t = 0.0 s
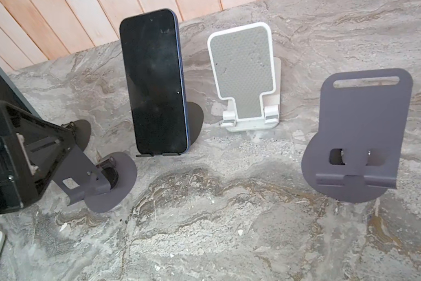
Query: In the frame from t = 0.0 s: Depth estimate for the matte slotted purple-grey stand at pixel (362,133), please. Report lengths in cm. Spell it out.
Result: twenty-one centimetres
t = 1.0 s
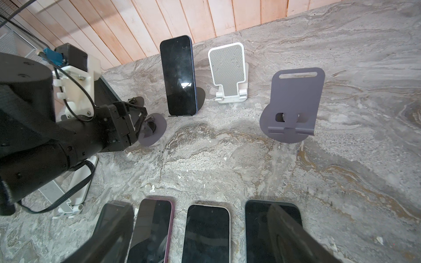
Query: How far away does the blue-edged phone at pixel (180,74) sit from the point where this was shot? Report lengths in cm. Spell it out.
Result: thirty-one centimetres
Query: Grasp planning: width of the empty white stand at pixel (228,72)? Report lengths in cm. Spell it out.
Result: seven centimetres
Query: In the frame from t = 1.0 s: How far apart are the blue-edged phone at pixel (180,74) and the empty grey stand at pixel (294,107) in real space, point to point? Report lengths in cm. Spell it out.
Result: twenty-one centimetres
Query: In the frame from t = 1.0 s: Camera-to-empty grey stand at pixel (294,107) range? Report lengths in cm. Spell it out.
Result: twenty centimetres
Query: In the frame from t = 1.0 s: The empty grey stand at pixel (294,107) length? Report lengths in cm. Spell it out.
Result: eleven centimetres
